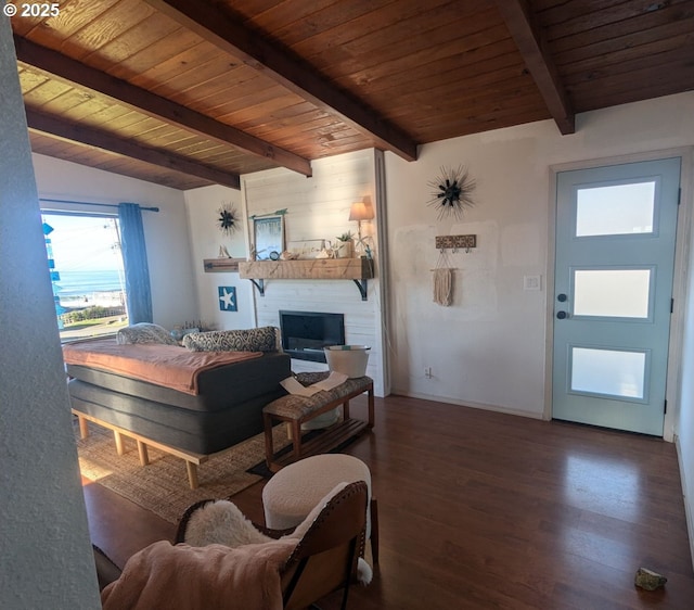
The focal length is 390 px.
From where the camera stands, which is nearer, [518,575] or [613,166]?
[518,575]

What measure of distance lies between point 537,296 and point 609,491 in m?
1.50

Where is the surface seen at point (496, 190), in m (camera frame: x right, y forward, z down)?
(1.27, 3.35, -0.98)

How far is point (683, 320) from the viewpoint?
108 inches

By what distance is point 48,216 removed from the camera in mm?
4414

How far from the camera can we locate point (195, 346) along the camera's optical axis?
2.75 meters

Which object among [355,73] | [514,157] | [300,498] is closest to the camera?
[300,498]

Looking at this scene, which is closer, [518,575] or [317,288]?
[518,575]

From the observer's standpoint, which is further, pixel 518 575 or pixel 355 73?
pixel 355 73

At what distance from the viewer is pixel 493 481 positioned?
8.22 ft

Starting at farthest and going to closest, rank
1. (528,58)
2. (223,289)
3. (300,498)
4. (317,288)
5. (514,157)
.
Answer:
(223,289) → (317,288) → (514,157) → (528,58) → (300,498)

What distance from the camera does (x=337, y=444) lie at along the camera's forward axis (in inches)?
118

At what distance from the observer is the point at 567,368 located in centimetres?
324

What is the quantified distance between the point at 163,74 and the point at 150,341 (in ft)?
6.57

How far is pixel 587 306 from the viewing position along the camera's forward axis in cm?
311

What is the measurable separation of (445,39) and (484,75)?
1.59 ft

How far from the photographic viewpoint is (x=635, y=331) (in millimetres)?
2939

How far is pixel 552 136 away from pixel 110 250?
16.5 feet

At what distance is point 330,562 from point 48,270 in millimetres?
1146

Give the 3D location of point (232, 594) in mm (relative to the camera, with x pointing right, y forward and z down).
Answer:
(-270, 926, 682)

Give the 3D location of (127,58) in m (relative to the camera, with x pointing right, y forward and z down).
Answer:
(-1.39, 2.48, -1.56)

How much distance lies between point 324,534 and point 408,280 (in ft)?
9.94

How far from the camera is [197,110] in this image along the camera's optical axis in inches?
125
